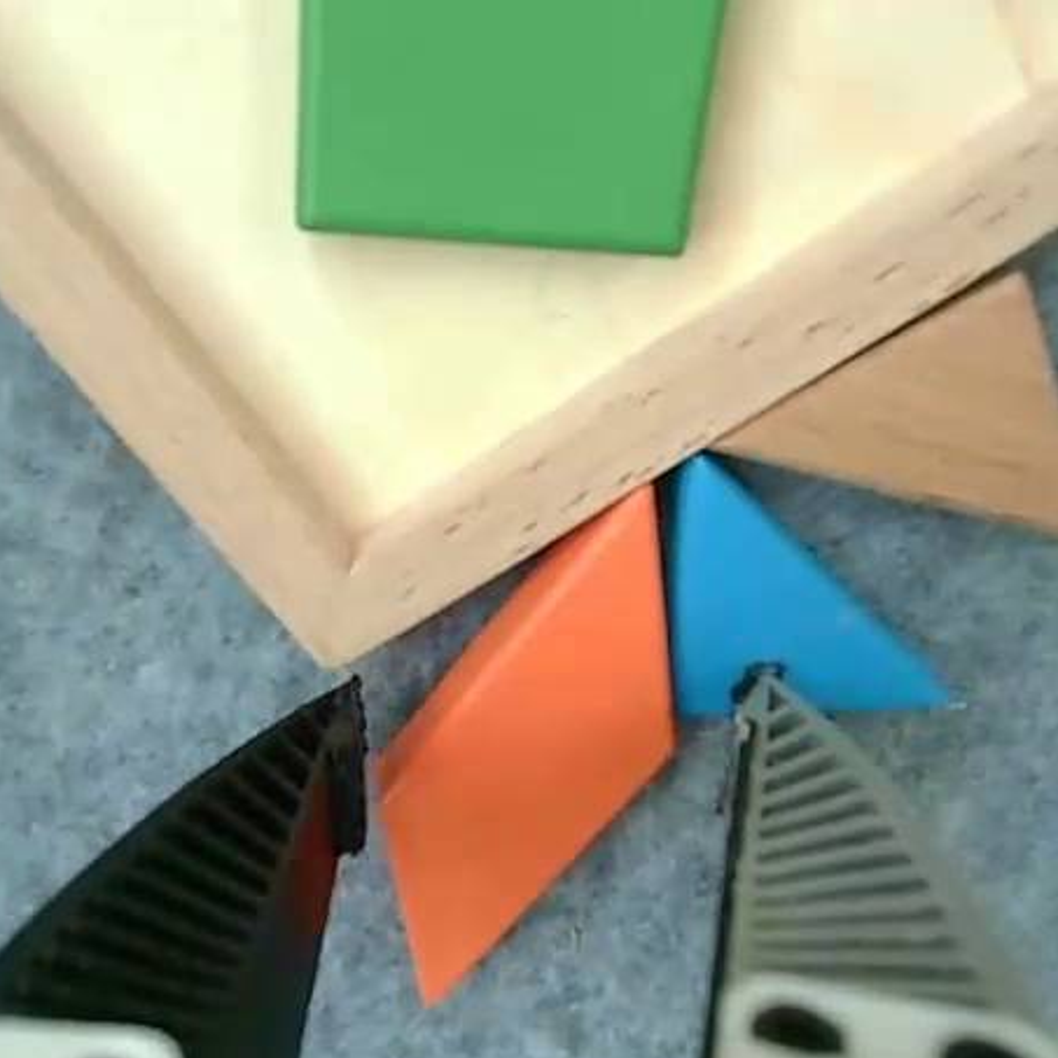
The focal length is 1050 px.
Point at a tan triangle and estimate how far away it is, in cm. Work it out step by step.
Pixel: (940, 421)
Edges: (905, 498), (949, 302)
Size in pixels = sqrt((949 - 905)**2 + (498 - 302)**2) = 201 px
True size ~ 2.0 cm
Distance = focal length * true size / size in pixels = 1050 * 2.0 / 201 = 10.4 cm
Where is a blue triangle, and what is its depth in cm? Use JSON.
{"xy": [764, 620], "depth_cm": 11.6}
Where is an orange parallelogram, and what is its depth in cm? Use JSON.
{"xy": [533, 736], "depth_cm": 11.6}
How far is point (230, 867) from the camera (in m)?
0.097
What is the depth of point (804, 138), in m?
0.097
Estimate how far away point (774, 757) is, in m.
0.105
